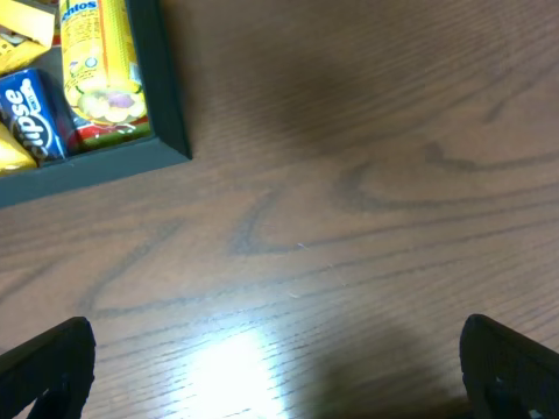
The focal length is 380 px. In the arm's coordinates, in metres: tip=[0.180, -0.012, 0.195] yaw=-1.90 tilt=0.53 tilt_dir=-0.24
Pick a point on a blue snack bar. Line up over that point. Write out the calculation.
Blue snack bar: pixel (36, 120)
Spot straight below the gripper: (286, 275)
Error right in the image ≈ -0.179 m
Error up in the image ≈ 0.111 m
Image right, in the arm's axes = (cos(yaw), sin(yaw)) = (cos(-1.90), sin(-1.90)) = (-0.323, -0.946)
Image up, in the arm's axes = (-sin(yaw), cos(yaw)) = (0.946, -0.323)
Move = error right × image right + error up × image up = -0.179 × (-0.323, -0.946) + 0.111 × (0.946, -0.323) = (0.163, 0.133) m
Goal = tip + move = (0.180, -0.012) + (0.163, 0.133) = (0.343, 0.121) m
Distance to move = √(0.163² + 0.133²) = 0.210 m
Already lined up (within 0.02 m)? 0.210 ≥ 0.02, so no
